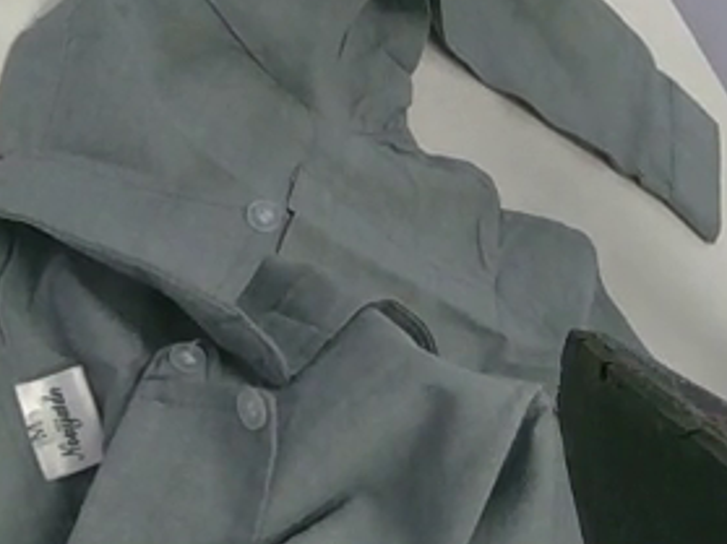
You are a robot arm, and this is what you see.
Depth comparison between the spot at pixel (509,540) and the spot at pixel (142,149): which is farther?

spot at pixel (142,149)

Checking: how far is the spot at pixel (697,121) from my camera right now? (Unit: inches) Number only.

30.5

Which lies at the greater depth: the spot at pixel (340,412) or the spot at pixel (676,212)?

spot at pixel (676,212)

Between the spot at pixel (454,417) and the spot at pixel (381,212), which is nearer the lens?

spot at pixel (454,417)

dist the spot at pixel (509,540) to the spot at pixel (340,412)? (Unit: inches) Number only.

2.4

